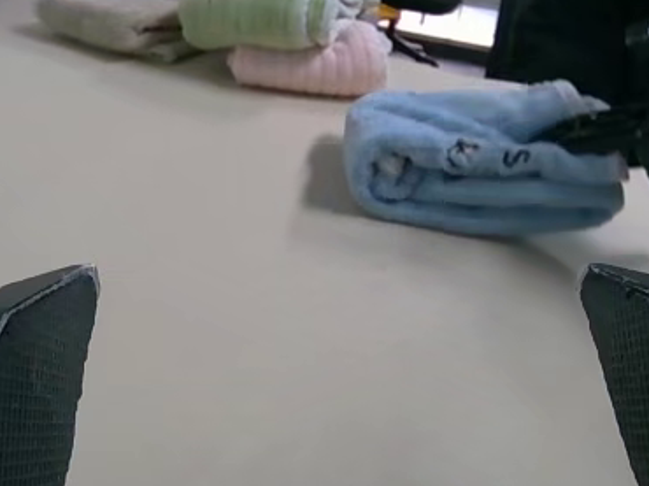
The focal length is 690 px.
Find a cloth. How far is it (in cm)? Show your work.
Location: (441, 160)
Endpoints: (347, 171), (592, 156)
Apparent size = √((592 - 347)² + (171 - 156)²) = 245 px
Real size ≈ 12.8 cm
Distance = focal length × real size / apparent size = 690 × 12.8 / 245 = 36.0 cm
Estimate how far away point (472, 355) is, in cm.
27.0
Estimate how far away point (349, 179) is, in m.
0.38
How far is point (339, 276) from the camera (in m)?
0.31
